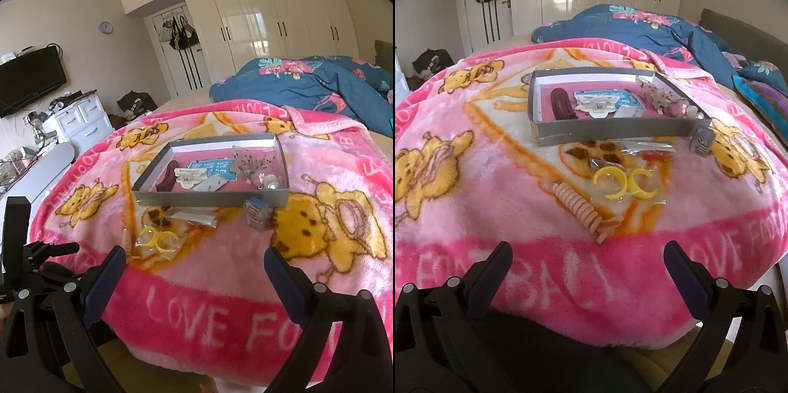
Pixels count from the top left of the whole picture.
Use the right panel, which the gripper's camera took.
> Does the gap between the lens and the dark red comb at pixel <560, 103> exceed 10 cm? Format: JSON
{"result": true}
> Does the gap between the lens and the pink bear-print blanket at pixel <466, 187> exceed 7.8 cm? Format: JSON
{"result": true}
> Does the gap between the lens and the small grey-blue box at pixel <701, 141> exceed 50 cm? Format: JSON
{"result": false}
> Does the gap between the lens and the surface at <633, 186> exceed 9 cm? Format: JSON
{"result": true}
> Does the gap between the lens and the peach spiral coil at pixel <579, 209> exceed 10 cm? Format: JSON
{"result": true}
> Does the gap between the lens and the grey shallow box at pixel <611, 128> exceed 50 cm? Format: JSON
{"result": false}
